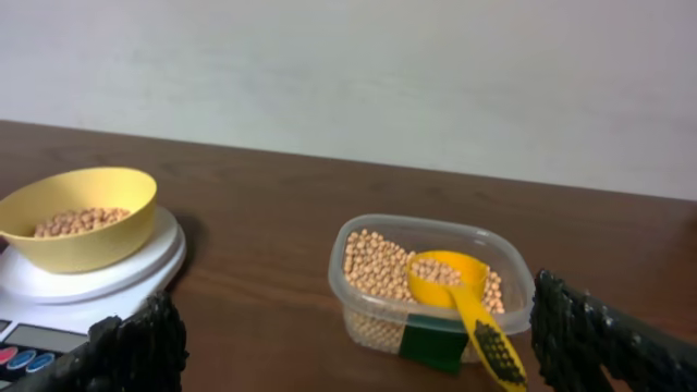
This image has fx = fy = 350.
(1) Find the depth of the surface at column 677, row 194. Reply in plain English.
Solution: Looks like 60.8 cm.
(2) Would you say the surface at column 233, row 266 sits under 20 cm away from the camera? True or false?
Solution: false
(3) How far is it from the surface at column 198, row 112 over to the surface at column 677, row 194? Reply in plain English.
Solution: Approximately 84.9 cm.
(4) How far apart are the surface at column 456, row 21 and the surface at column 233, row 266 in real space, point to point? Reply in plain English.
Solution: Roughly 45.9 cm.
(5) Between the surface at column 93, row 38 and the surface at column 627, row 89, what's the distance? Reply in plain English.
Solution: Just about 86.1 cm.
